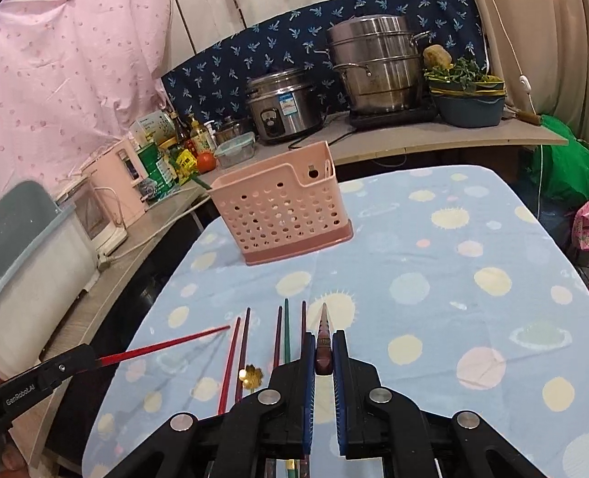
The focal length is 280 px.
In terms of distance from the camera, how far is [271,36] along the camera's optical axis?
969mm

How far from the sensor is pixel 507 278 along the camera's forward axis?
10.12 inches

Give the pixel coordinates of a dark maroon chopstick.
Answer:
(323,329)

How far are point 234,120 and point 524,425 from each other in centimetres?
130.5

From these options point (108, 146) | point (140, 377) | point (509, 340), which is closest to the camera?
point (509, 340)

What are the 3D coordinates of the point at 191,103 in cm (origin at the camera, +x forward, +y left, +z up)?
(122.8, 52.2, 67.9)

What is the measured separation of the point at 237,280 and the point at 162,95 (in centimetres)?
122.9

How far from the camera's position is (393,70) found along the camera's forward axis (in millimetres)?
684

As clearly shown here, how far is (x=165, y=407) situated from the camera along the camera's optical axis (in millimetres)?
283

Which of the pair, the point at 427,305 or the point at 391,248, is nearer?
the point at 427,305

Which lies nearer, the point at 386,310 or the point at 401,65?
the point at 386,310

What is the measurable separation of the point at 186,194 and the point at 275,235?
0.452 metres

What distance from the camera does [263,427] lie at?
2.50 inches

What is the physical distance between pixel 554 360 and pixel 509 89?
1.108m

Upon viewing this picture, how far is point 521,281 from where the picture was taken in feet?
0.805

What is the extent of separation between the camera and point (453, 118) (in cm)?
66.0

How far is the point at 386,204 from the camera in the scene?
47.6 centimetres

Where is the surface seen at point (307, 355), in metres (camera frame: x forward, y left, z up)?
(0.100, -0.004, -0.044)
